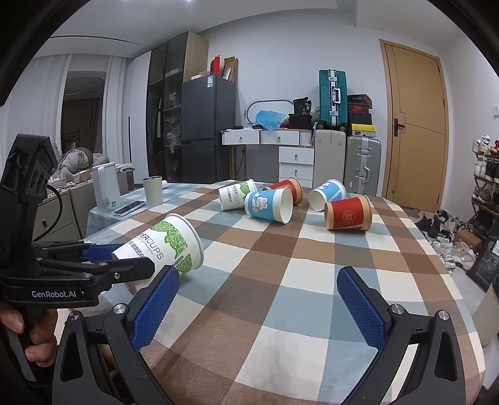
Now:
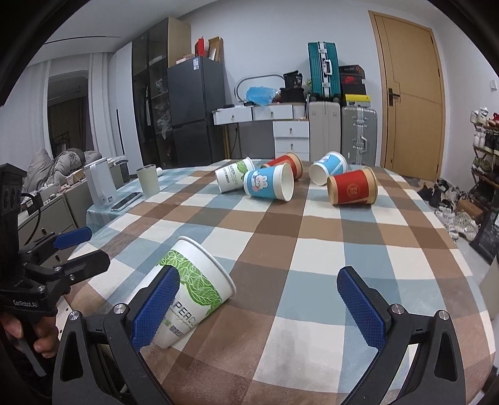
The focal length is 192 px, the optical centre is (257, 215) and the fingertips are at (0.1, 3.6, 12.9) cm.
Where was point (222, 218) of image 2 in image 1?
[221, 233]
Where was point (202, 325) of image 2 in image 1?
[192, 326]
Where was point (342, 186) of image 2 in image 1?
[338, 211]
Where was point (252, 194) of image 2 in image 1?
[252, 214]
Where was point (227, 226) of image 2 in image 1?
[225, 242]
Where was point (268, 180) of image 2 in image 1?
[269, 202]
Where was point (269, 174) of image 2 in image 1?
[270, 197]
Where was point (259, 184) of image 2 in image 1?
[259, 205]
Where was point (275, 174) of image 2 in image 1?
[275, 197]
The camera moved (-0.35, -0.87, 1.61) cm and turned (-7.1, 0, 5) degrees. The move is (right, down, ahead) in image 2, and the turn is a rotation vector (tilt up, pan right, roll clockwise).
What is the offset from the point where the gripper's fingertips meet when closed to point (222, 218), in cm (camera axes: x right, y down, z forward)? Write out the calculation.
Match in image 1: (221, 233)
Lens distortion: small
Corrected for the turn = (221, 233) rotated by (7.1, 0, -5) degrees = (222, 212)
Parallax in y = 212 - 218 = -6 px, too small to triangulate
Estimated depth ≈ 33.3 cm
Right of the camera ≈ -6.3 cm
Down from the camera ≈ 0.5 cm
Offset = (right, down, depth) - fingertips = (-6.3, 0.5, 33.3) - (0.1, 3.6, 12.9) = (-6.4, -3.1, 20.4) cm
Would the fingertips close on that exact spot? no
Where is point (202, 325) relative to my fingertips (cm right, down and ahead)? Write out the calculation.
Match in image 1: (192, 326)
Lens distortion: too large to triangulate
Estimated depth ≈ 15.3 cm
Right of the camera ≈ -5.2 cm
Down from the camera ≈ 10.3 cm
Offset = (right, down, depth) - fingertips = (-5.2, 10.3, 15.3) - (0.1, 3.6, 12.9) = (-5.3, 6.7, 2.4) cm
Would the fingertips close on that exact spot? no
